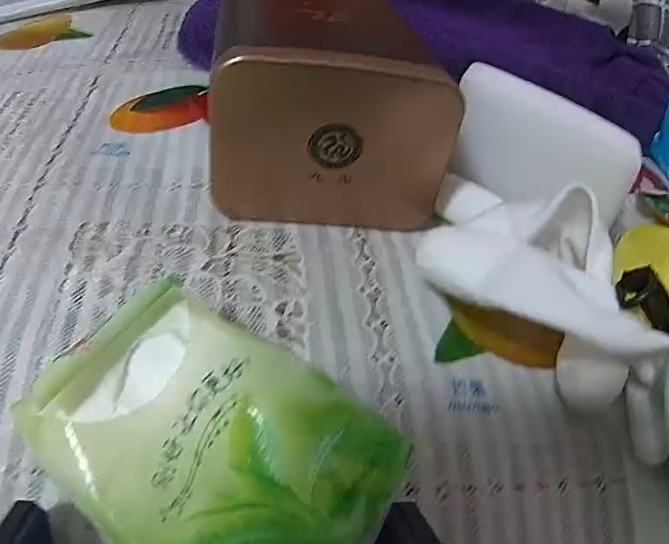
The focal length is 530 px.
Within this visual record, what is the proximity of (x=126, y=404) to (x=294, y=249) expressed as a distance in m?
0.098

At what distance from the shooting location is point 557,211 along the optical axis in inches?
6.41

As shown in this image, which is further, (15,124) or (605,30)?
(605,30)

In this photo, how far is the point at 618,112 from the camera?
29.5 centimetres

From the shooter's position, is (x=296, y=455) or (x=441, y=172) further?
(x=441, y=172)

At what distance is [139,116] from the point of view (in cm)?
23.2

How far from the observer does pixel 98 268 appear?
0.524 feet

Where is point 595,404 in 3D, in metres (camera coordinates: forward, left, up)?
(0.145, -0.082, -0.036)

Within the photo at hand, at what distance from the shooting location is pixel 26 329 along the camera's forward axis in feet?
0.450

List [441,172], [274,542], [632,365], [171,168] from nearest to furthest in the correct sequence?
1. [274,542]
2. [632,365]
3. [441,172]
4. [171,168]

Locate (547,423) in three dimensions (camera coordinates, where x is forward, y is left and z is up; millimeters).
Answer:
(148, -67, -42)

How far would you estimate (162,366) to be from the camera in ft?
0.321

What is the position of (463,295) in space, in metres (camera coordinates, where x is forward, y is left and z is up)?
(0.154, -0.038, -0.006)

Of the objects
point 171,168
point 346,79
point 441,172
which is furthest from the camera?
point 171,168

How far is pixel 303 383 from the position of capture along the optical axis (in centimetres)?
9.9

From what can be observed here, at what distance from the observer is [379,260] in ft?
0.604

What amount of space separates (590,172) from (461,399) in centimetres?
11.2

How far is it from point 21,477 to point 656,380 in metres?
0.176

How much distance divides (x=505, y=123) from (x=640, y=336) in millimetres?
105

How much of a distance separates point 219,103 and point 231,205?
4.0 cm

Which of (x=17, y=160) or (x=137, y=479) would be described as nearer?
(x=137, y=479)

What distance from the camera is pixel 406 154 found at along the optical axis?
0.175 meters

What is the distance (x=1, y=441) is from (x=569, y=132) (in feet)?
0.727
